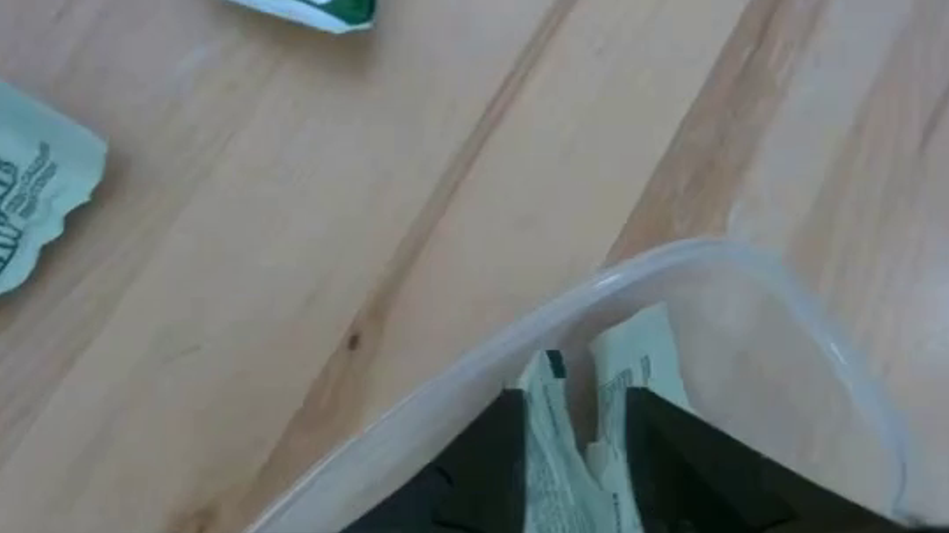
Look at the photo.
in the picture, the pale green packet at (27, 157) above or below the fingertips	above
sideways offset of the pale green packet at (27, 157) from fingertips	left: 116 millimeters
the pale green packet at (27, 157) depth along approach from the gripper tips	29 millimeters
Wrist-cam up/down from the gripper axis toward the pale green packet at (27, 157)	up
